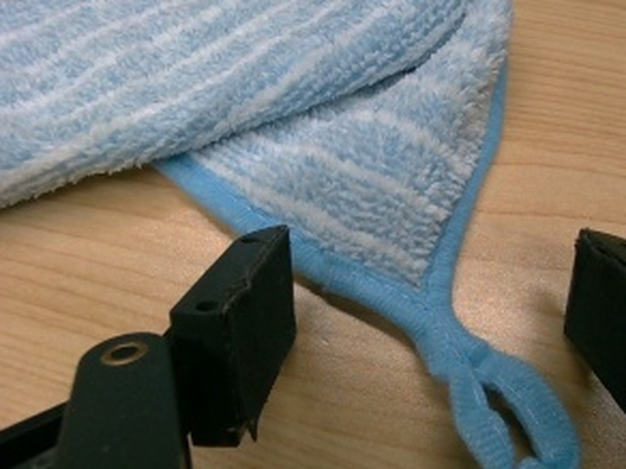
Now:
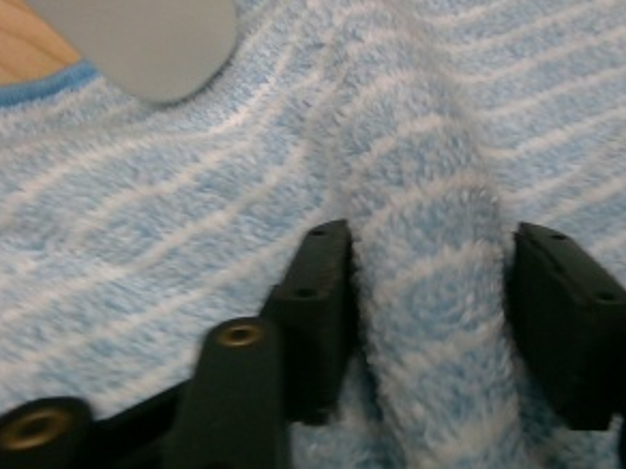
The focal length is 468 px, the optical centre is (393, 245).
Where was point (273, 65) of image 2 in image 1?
out of view
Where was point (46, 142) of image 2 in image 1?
out of view
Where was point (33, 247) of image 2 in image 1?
out of view
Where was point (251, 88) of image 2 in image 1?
out of view
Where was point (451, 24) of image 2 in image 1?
out of view
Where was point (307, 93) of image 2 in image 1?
out of view
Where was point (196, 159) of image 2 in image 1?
out of view
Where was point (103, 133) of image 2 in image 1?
out of view
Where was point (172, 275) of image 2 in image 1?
out of view
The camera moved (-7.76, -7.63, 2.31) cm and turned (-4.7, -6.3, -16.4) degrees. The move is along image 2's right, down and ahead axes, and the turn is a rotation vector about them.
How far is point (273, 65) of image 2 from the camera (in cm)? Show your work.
Match in image 1: out of view, so can't triangulate
Depth by eye ≈ 12.6 cm
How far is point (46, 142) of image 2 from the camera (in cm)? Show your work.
Match in image 1: out of view, so can't triangulate
Depth by eye ≈ 10.8 cm
